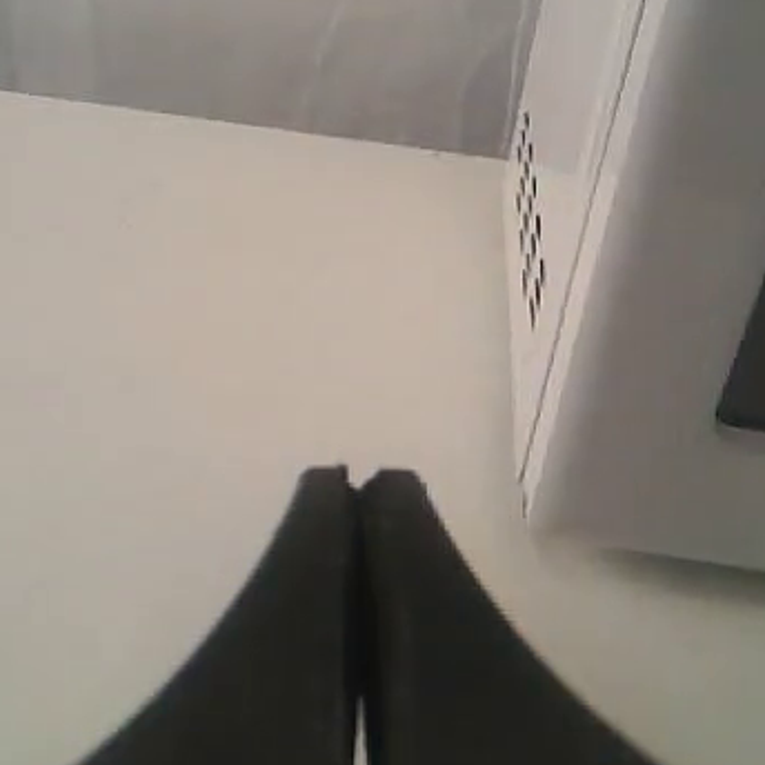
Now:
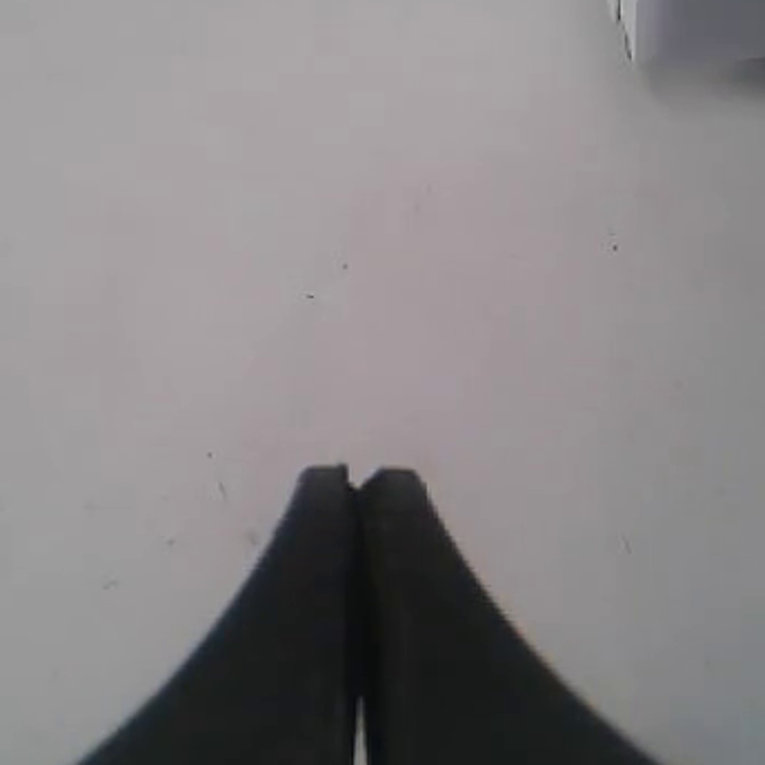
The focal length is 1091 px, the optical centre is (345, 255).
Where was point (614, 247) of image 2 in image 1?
hidden
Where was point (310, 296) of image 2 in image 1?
hidden
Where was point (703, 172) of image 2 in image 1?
[570, 636]
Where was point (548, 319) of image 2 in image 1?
hidden
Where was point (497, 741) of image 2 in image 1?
on the gripper
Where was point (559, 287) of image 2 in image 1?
hidden
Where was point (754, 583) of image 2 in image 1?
out of view
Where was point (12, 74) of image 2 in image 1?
out of view
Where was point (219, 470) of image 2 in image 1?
out of view
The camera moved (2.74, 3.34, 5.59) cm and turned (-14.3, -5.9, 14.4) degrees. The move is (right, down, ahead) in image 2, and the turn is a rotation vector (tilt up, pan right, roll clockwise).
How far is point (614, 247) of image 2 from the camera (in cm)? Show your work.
In image 1: hidden, so can't triangulate
Depth ≈ 32.3 cm
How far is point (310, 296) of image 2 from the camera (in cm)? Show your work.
In image 1: hidden, so can't triangulate
Depth ≈ 32.9 cm
